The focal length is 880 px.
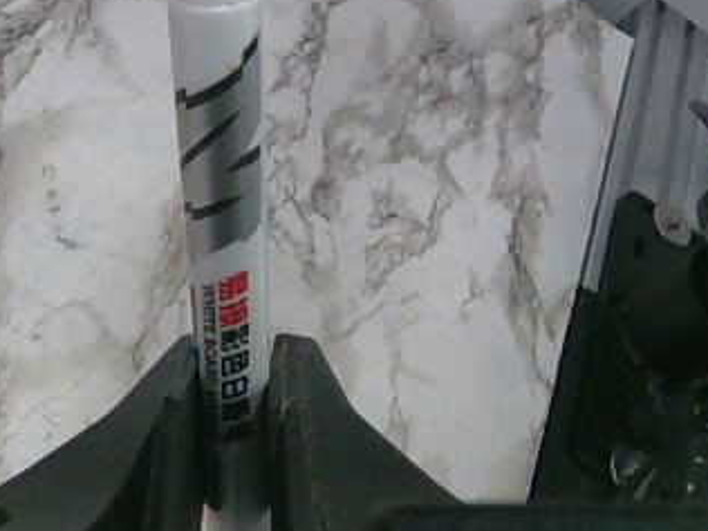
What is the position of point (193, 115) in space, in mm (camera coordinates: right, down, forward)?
(-17, -16, 94)

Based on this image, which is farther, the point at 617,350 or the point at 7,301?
the point at 617,350

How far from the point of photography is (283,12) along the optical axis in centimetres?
49.8

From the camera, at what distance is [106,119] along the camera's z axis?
408mm

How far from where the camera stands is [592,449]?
1.498ft

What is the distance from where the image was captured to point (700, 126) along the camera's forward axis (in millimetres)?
650

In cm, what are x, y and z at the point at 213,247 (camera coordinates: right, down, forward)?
(-1.7, -0.2, 10.3)

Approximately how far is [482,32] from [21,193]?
0.333 m

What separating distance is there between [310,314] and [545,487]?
0.144m

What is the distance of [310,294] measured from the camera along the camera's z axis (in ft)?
1.384

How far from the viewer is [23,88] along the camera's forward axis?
0.393 metres

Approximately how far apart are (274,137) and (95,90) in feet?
0.310

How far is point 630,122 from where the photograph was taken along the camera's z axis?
611 mm

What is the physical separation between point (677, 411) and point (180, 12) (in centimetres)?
46.1

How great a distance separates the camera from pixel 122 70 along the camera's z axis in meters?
0.425

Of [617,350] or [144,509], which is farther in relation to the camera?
[617,350]

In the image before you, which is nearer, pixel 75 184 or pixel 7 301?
pixel 7 301

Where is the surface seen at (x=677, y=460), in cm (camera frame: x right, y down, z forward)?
(17.0, 10.3, 48.0)

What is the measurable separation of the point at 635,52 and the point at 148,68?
1.261 ft

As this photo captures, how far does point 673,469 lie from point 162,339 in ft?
0.916

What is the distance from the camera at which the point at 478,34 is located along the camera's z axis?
57.7 centimetres

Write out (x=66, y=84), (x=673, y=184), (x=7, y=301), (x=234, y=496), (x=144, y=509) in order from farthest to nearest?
(x=673, y=184) > (x=66, y=84) > (x=7, y=301) > (x=234, y=496) > (x=144, y=509)

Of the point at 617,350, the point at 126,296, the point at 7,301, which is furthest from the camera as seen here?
the point at 617,350
